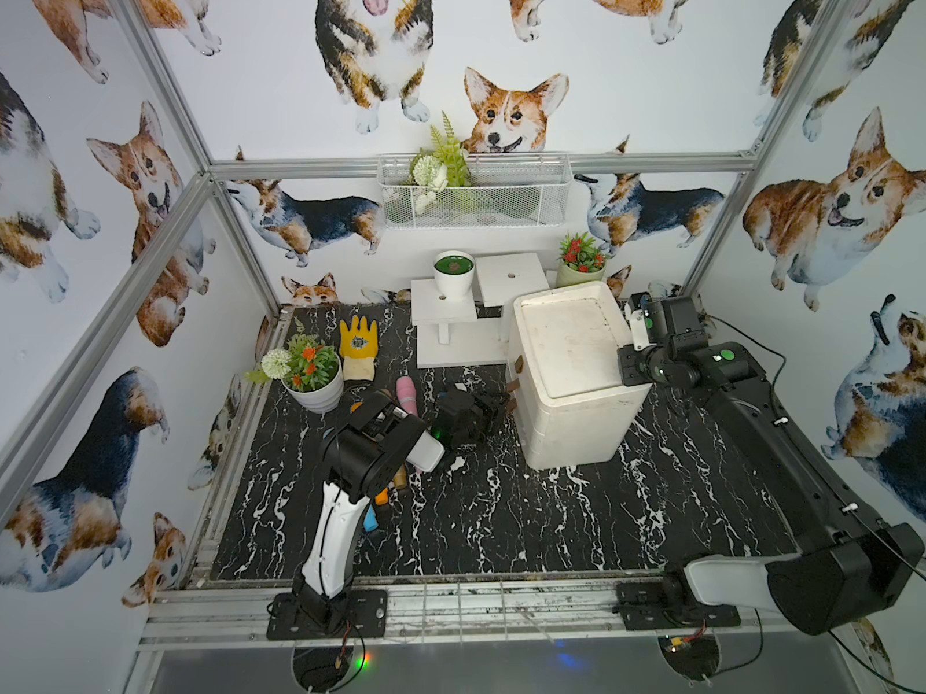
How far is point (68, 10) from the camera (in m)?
0.625
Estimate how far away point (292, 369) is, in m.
0.936
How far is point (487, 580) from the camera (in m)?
0.805
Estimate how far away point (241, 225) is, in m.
1.045
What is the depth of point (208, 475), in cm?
94.9
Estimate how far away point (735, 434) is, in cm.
50.2
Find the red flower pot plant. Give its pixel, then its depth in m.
(583, 261), 0.947 m
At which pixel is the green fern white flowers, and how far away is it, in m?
(439, 176), 0.821 m
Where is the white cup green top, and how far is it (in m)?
(454, 270), 0.982 m
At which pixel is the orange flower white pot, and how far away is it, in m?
(309, 372), 0.917 m
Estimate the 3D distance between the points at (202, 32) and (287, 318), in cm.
67.9
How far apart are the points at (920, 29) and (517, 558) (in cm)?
109.3
